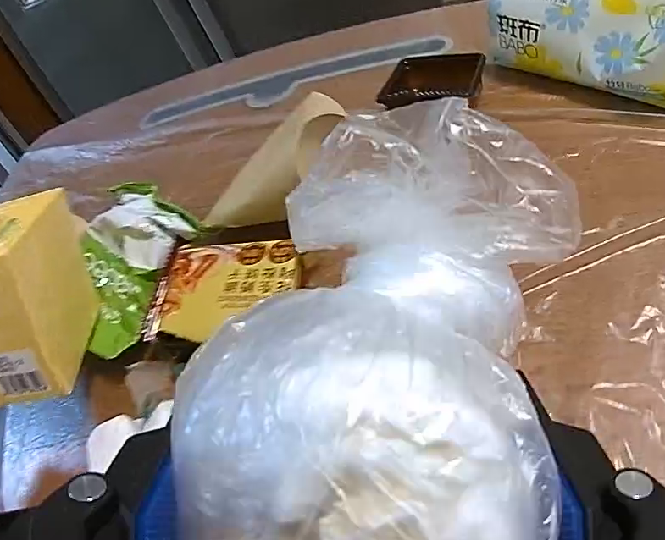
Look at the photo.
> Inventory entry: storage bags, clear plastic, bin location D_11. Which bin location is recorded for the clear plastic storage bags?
The recorded bin location is D_11.
> Give me the range from the camera to the spot at pixel 235,290. (in cm)
roughly 22.1 centimetres
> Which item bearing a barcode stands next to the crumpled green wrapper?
A yellow box with a barcode stands next to the crumpled green wrapper.
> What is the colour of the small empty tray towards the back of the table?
The small empty tray is dark brown.
> Between the green wrapper at pixel 125,273 and point 640,265, what's the distance in cm?
roughly 24.3 centimetres
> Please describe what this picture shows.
The picture shows a gripper holding a knotted clear plastic bag with pale contents above a brown, plastic-covered table on which boxes, wrappers, a tray and a floral-patterned package are lying.
